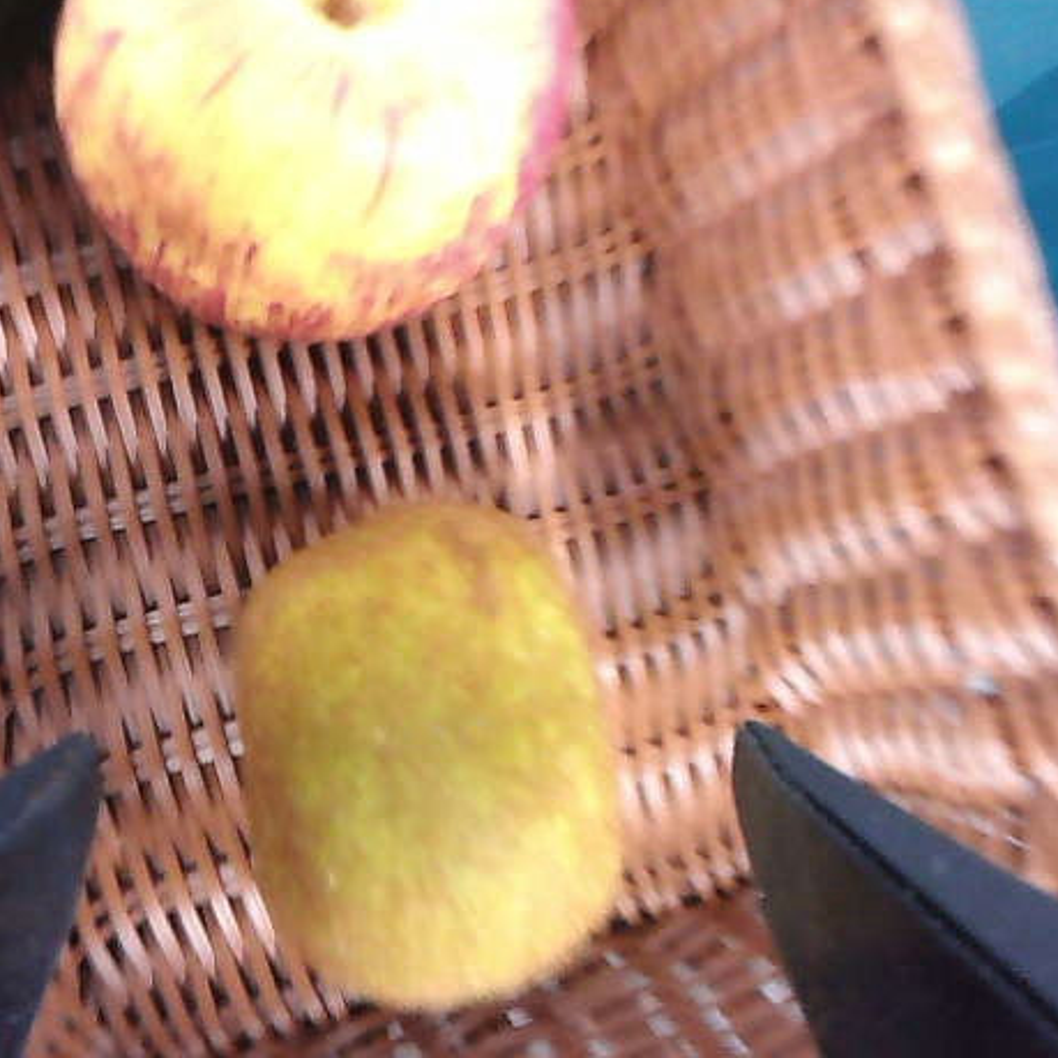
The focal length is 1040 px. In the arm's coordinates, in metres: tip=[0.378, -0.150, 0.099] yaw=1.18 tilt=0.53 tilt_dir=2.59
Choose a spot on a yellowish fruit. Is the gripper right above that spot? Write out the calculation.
Yellowish fruit: at (427, 747)
Spot straight below the gripper: (416, 748)
Error right in the image ≈ 0.001 m
Error up in the image ≈ 0.000 m
Image right, in the arm's axes = (cos(yaw), sin(yaw)) = (cos(1.18), sin(1.18)) = (0.381, 0.925)
Image up, in the arm's axes = (-sin(yaw), cos(yaw)) = (-0.925, 0.381)
Move = error right · image right + error up · image up = 0.001 · (0.381, 0.925) + 0.000 · (-0.925, 0.381) = (0.000, 0.001) m
New position = tip + move = (0.378, -0.150) + (0.000, 0.001) = (0.378, -0.149) m
Length of the move = √(0.000² + 0.001²) = 0.001 m
Lined up (within 0.02 m)? 0.001 < 0.02, so yes
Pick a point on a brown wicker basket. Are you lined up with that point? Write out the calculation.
Brown wicker basket: at (821, 413)
Spot straight below the gripper: (416, 748)
Error right in the image ≈ 0.067 m
Error up in the image ≈ 0.052 m
Image right, in the arm's axes = (cos(yaw), sin(yaw)) = (cos(1.18), sin(1.18)) = (0.381, 0.925)
Image up, in the arm's axes = (-sin(yaw), cos(yaw)) = (-0.925, 0.381)
Move = error right · image right + error up · image up = 0.067 · (0.381, 0.925) + 0.052 · (-0.925, 0.381) = (-0.023, 0.082) m
New position = tip + move = (0.378, -0.150) + (-0.023, 0.082) = (0.355, -0.068) m
Length of the move = √((-0.023)² + 0.082²) = 0.085 m
Lined up (within 0.02 m)? 0.085 ≥ 0.02, so no
